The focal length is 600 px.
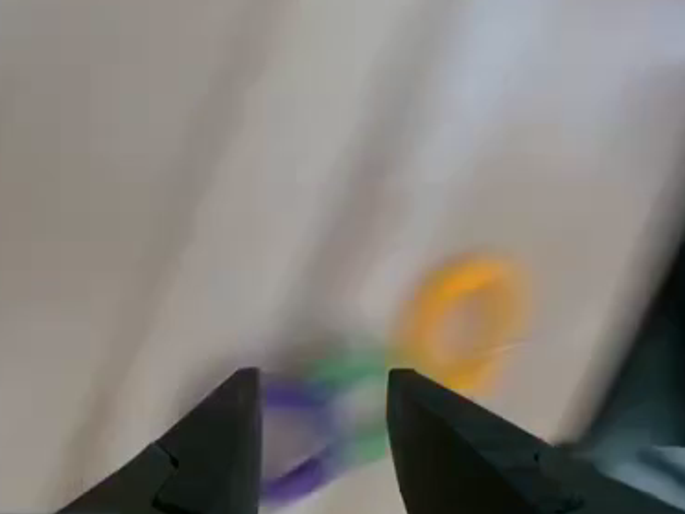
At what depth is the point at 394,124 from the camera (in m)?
0.199

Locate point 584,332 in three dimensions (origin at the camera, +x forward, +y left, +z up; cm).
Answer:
(30.1, -11.5, -3.7)

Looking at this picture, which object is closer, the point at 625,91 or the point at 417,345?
the point at 417,345

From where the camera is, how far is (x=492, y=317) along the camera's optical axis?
25.2cm

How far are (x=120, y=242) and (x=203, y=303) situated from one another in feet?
0.101

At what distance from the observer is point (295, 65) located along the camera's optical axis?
17.2 centimetres

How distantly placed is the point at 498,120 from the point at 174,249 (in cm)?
13.3

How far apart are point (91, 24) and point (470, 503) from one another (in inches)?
5.06

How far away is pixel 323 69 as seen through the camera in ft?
0.583

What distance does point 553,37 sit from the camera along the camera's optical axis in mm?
239

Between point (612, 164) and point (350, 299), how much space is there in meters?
0.153

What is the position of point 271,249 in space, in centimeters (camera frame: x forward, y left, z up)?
(17.9, 2.2, 0.2)

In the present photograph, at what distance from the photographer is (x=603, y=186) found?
28.3cm

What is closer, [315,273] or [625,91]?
[315,273]

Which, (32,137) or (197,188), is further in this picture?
(197,188)

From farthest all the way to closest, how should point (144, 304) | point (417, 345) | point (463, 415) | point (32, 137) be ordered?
point (417, 345), point (144, 304), point (32, 137), point (463, 415)

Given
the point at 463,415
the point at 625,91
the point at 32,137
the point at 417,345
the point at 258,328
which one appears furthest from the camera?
the point at 625,91

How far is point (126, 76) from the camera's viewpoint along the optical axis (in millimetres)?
142

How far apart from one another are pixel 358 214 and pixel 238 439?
0.426 feet

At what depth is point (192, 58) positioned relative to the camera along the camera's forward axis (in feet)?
0.499

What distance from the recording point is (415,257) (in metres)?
0.217

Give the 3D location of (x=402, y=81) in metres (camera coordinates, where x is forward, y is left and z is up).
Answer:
(0.198, -0.018, 0.056)
